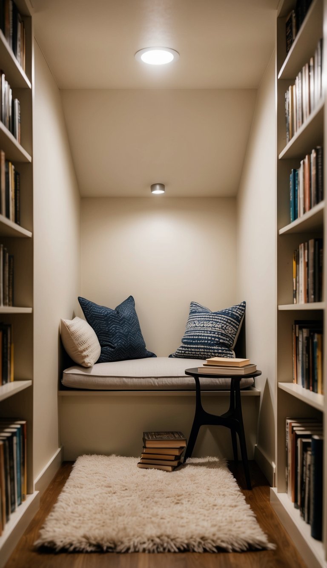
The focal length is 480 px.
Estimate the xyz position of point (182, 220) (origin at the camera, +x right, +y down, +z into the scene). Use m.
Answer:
(0.15, -0.50, 3.75)

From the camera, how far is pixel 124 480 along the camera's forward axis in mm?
2373

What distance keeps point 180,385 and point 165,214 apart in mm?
1481

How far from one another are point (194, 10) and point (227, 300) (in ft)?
6.89

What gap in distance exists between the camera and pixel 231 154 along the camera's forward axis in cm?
340

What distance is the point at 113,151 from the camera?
3.37 m

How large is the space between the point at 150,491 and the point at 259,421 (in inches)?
33.1

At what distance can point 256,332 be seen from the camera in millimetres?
2896

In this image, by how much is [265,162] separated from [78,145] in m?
1.35

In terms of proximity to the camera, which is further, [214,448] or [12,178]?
[214,448]

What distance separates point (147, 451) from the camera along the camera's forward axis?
2.59 m

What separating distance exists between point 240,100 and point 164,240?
3.85ft

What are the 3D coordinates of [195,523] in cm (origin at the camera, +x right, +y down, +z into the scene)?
(13, 97, 193)

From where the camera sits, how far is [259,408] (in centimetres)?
280

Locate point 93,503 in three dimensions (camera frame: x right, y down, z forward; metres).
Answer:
(-0.31, 0.97, 2.10)

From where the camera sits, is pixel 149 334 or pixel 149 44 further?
pixel 149 334

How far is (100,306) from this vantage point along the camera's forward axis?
3.33m

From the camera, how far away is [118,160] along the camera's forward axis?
11.2 feet

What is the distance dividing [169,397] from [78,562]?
122 centimetres

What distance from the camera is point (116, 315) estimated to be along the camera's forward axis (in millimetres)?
3303

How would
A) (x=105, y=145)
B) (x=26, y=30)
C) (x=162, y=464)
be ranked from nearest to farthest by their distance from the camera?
(x=26, y=30) < (x=162, y=464) < (x=105, y=145)

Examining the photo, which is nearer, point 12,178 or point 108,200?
point 12,178

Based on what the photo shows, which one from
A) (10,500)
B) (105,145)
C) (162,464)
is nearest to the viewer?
(10,500)
